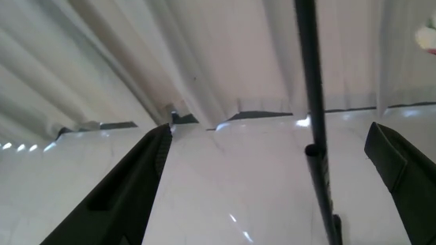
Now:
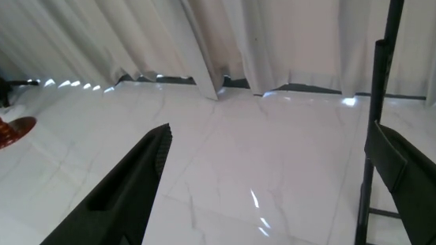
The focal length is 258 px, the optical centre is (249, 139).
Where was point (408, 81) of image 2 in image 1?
[356, 95]
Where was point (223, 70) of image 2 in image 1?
[168, 108]
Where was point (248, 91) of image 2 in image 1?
[199, 126]
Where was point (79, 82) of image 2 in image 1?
[11, 144]
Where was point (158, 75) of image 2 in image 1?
[100, 123]
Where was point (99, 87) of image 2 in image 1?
[37, 146]
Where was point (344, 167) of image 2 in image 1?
[311, 201]
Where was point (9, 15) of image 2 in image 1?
out of view
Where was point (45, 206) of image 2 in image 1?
out of view
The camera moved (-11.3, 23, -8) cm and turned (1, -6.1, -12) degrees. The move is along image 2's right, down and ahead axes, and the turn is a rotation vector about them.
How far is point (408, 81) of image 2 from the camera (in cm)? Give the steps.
Match in image 1: (356, 95)
Lens distortion: small
With the camera's turn undone = (356, 95) rotated by (-1, 6.1, 12) degrees = (396, 125)
Shift in y = 125 - 81 = 44 px
Pixels from centre = 125 - 139 = -14 px
Depth = (focal length * move down - pixels from centre * move ahead) / shift = (258 * 23 - (-14) * (-8)) / 44 = (5934 - 112) / 44 = 5822 / 44 = 132.3 cm
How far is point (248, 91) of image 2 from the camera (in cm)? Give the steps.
Match in image 1: (199, 126)
Lens distortion: small
With the camera's turn undone = (199, 126) rotated by (-1, 6.1, 12) degrees = (230, 124)
Shift in y = 124 - 91 = 33 px
Pixels from centre = 124 - 139 = -15 px
Depth = (focal length * move down - pixels from centre * move ahead) / shift = (258 * 23 - (-15) * (-8)) / 33 = (5934 - 120) / 33 = 5814 / 33 = 176.2 cm
